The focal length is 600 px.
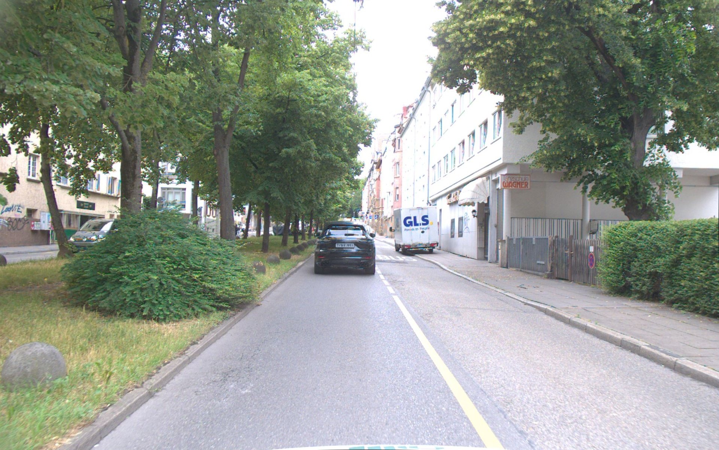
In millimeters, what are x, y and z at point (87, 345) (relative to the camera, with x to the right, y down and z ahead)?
(-2939, 1251, 6382)

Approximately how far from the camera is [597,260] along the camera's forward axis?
16635 mm

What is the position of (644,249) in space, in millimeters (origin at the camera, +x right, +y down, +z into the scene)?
(6107, 588, 13232)

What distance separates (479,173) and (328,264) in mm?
13503

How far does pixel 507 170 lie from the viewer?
25.1 metres

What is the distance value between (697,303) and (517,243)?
507 inches

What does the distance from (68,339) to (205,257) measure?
2664 millimetres

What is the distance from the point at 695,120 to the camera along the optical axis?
1983 cm

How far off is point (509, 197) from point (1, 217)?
86.3 feet

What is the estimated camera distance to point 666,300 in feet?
41.6

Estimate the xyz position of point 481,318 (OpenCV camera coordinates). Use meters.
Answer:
(2.07, 1.64, 10.75)

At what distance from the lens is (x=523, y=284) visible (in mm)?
18296

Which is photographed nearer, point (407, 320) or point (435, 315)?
point (407, 320)

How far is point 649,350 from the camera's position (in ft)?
26.8

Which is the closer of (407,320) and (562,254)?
(407,320)

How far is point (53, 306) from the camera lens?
28.0 ft

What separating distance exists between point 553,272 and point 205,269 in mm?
13868

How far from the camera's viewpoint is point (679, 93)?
1831 cm

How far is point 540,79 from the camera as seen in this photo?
1657cm

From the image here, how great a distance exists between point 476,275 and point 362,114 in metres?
10.0

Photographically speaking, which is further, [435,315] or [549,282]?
[549,282]

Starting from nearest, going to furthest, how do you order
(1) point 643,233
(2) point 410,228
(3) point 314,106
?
(1) point 643,233 → (3) point 314,106 → (2) point 410,228

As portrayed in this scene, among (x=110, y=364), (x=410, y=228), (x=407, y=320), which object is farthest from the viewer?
(x=410, y=228)
